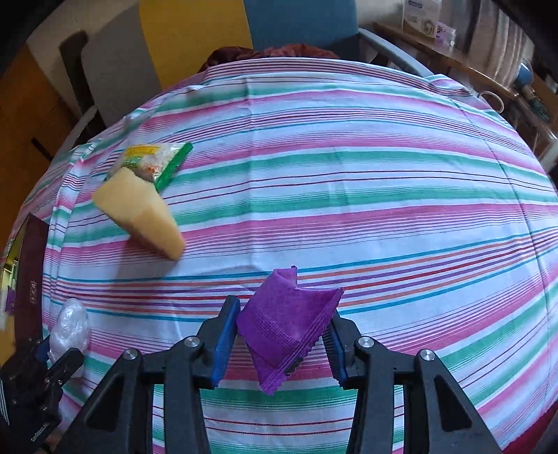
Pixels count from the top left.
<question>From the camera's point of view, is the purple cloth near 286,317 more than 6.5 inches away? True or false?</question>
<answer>False.</answer>
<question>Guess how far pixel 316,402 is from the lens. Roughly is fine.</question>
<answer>Roughly 4 inches.</answer>
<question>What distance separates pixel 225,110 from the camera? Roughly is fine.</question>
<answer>Roughly 9 inches.</answer>
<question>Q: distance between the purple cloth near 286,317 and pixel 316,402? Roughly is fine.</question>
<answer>Roughly 3 inches.</answer>
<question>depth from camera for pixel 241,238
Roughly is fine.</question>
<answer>Roughly 6 inches.</answer>
